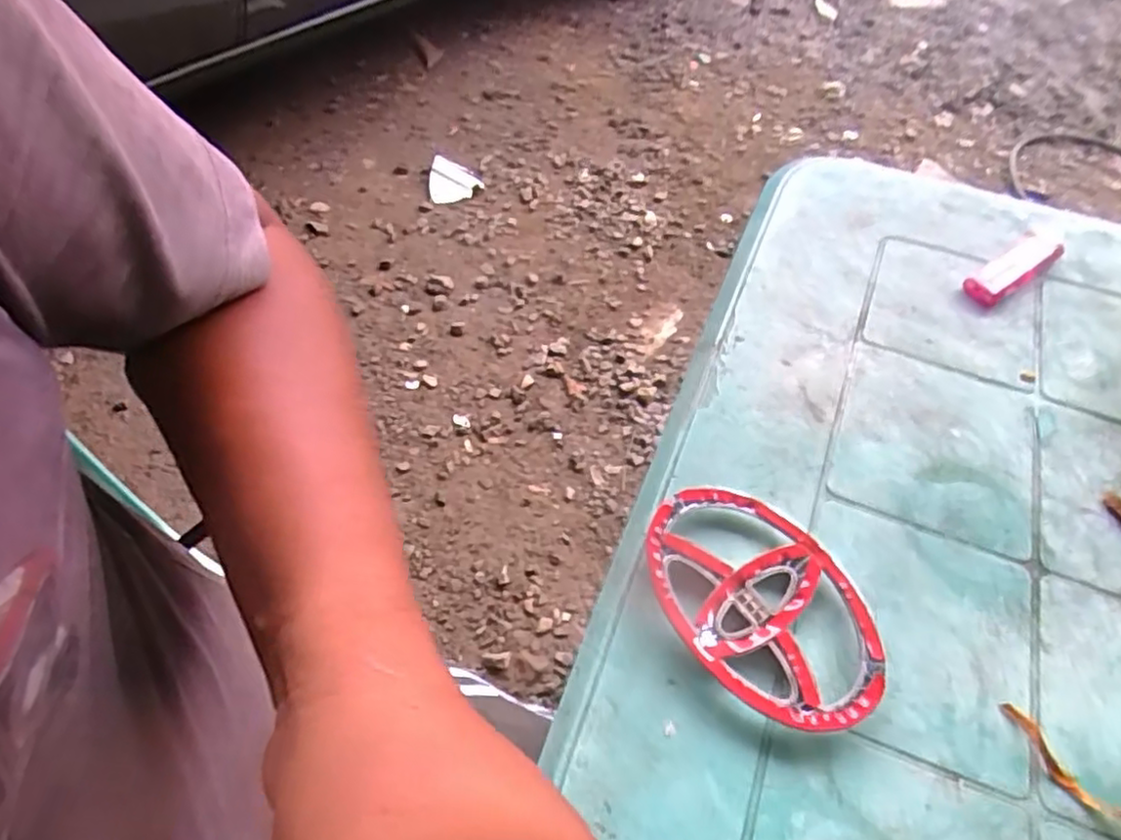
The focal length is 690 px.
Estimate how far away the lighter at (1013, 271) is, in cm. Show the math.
Edges: (970, 298), (1057, 239)
Real size ≈ 6.6 cm
Apparent size = √((1057 - 970)² + (298 - 239)²) = 105 px
Distance from the camera = focal length × real size / apparent size = 690 × 6.6 / 105 = 43.4 cm
